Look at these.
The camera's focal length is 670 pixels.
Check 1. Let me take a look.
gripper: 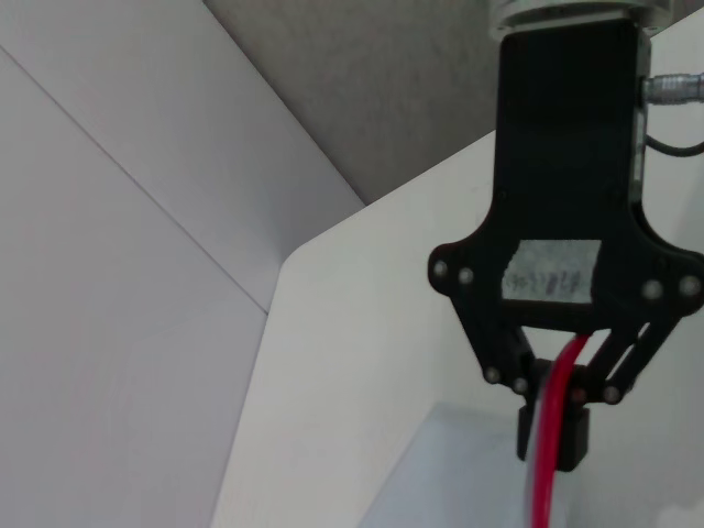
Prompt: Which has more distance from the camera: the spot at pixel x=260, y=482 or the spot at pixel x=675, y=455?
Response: spot at pixel x=260, y=482

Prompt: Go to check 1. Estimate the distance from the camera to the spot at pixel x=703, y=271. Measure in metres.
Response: 0.157

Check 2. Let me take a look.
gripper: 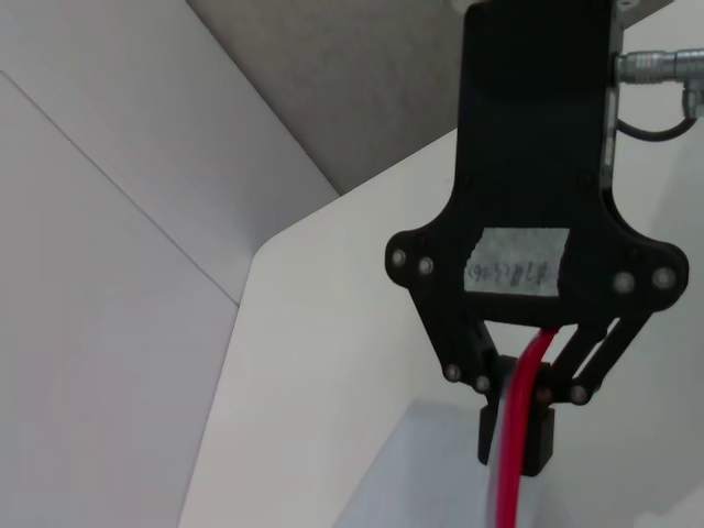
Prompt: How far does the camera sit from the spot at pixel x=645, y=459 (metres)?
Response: 0.255

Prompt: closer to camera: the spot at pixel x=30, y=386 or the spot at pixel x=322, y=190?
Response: spot at pixel x=30, y=386

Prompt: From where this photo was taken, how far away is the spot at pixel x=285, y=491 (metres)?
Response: 0.369

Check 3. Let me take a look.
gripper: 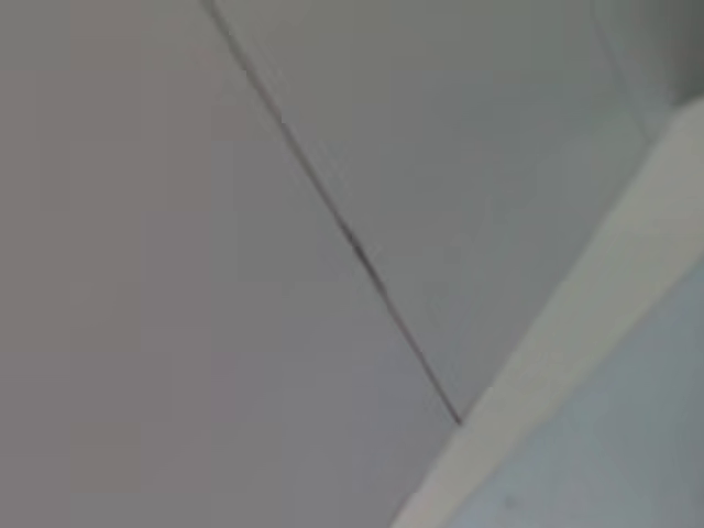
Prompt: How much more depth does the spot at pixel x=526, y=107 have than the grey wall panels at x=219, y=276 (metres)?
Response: 0.155

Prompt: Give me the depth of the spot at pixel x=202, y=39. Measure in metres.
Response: 0.342

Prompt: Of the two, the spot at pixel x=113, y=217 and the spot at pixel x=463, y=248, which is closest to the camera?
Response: spot at pixel x=113, y=217

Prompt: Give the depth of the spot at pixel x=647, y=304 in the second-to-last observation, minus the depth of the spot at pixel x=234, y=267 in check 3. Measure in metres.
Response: -0.202

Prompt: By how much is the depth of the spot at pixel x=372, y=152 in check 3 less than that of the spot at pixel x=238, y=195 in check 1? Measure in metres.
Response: 0.198

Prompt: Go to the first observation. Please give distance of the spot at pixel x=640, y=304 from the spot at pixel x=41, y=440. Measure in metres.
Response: 0.332

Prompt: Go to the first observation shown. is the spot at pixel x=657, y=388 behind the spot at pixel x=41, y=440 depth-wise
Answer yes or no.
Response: No.

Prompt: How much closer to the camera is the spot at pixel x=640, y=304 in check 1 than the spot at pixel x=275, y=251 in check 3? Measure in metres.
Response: 0.205

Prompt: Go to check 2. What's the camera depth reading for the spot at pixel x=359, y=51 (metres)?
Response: 0.686

